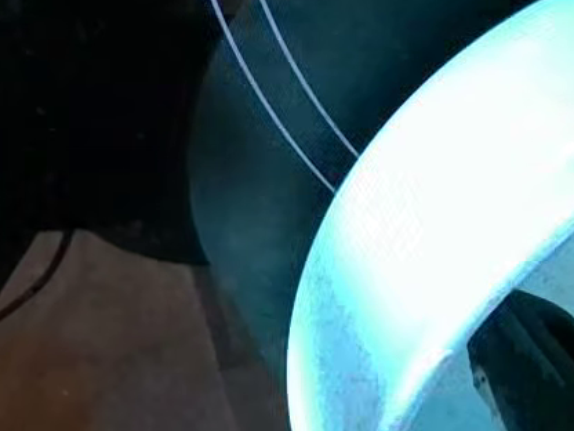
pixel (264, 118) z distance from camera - 14.6 centimeters
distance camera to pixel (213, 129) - 14.5 centimeters
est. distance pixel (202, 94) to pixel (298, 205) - 2.6 centimeters
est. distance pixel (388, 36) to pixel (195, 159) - 3.4 centimeters
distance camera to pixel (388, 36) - 14.7 centimeters
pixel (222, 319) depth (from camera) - 15.9 centimeters
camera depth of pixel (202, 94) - 14.2 centimeters
